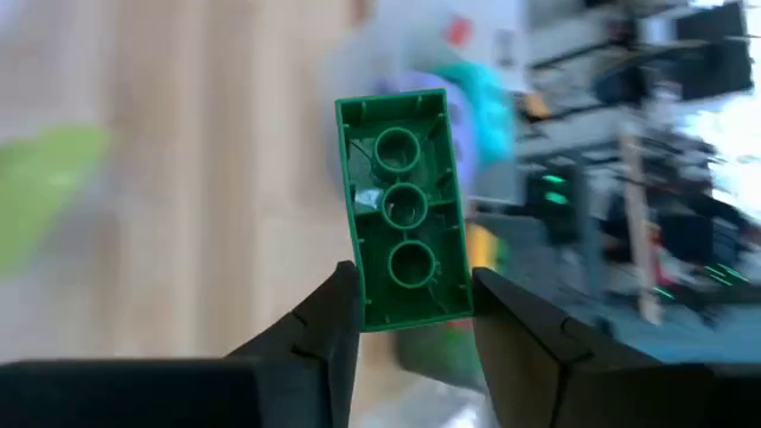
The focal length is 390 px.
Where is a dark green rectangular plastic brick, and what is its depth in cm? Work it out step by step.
Location: (397, 153)
Edge pixels: (389, 95), (419, 325)
Span in the image = √((419 − 389)² + (325 − 95)²) = 232 px
True span ≈ 6.3 cm
Depth = focal length × true span / span in the image = 390 × 6.3 / 232 = 10.6 cm
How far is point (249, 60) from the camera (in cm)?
25.2
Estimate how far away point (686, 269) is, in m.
2.806
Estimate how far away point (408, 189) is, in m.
0.106
